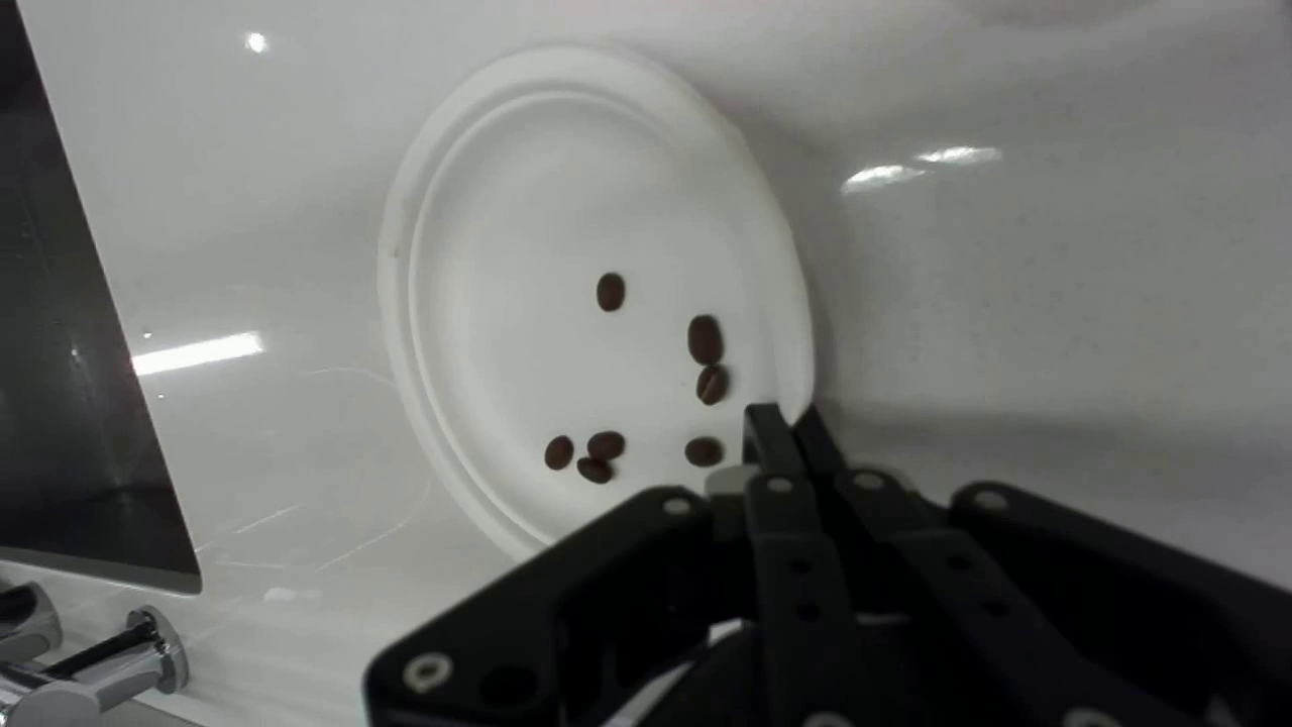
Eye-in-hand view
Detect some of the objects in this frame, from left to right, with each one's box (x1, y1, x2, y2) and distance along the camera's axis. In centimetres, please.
- chrome faucet: [0, 585, 188, 727]; 41.4 cm
- stainless steel sink: [0, 2, 201, 593]; 44.2 cm
- brown coffee bean: [544, 435, 574, 471]; 22.4 cm
- brown coffee bean: [576, 457, 614, 485]; 21.6 cm
- brown coffee bean: [586, 431, 626, 461]; 21.4 cm
- brown coffee bean: [597, 273, 626, 312]; 20.0 cm
- brown coffee bean: [684, 436, 724, 468]; 19.6 cm
- brown coffee bean: [687, 315, 724, 366]; 18.6 cm
- brown coffee bean: [696, 365, 729, 406]; 18.7 cm

